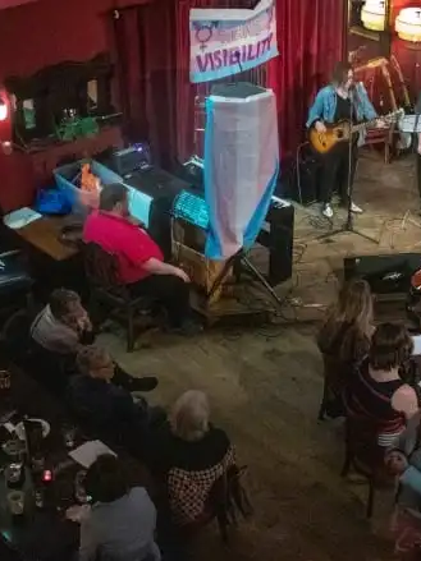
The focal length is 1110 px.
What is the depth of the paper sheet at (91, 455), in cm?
596.5
